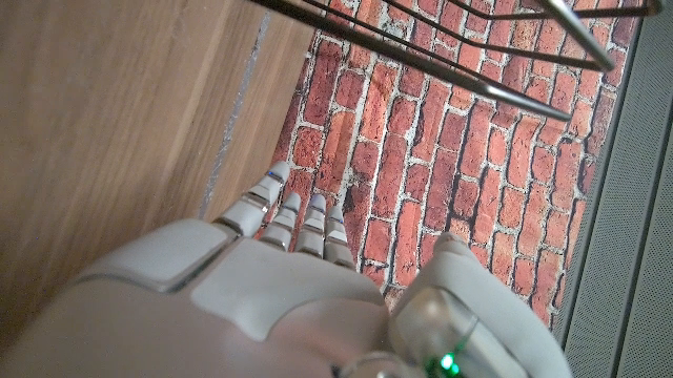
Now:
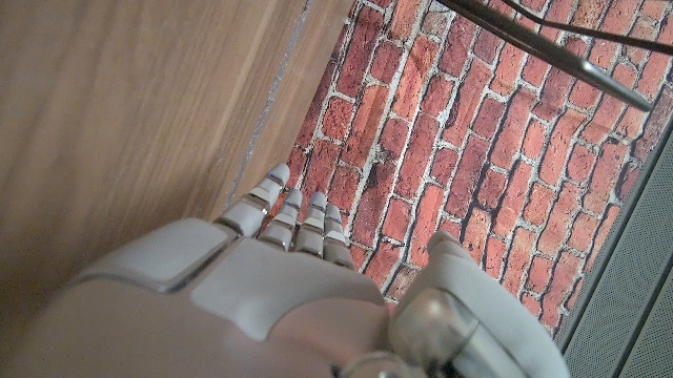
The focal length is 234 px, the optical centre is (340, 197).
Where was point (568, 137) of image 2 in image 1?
[527, 141]
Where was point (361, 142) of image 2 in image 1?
[333, 167]
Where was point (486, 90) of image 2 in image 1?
[446, 106]
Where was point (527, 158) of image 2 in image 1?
[494, 164]
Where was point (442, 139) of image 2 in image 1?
[411, 155]
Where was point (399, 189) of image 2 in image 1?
[376, 209]
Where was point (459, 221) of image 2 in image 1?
[439, 233]
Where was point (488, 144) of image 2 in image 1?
[456, 155]
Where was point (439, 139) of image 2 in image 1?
[408, 156]
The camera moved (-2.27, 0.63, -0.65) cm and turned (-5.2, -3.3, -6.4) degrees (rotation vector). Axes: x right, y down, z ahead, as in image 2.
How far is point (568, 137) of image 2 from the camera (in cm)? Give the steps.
Same point in image 1: (527, 141)
Lens distortion: small
Corrected for the turn = (527, 141) rotated by (5.2, 3.3, 6.4) degrees = (562, 138)
Disparity in x = 562 - 568 = -6 px, too small to triangulate
Estimated depth ≈ 59.8 cm
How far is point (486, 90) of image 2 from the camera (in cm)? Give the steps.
Same point in image 1: (446, 106)
Lens distortion: small, but non-square pixels can throw off triangulation
Estimated depth ≈ 56.6 cm
